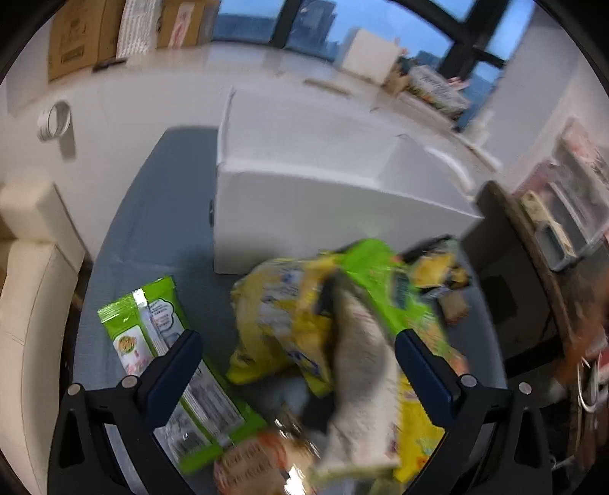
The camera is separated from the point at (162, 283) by 18.9cm.
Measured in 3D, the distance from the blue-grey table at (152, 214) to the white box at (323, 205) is 20.5cm.
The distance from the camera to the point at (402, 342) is 10.0cm.
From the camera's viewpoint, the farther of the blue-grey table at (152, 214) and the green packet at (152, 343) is the blue-grey table.
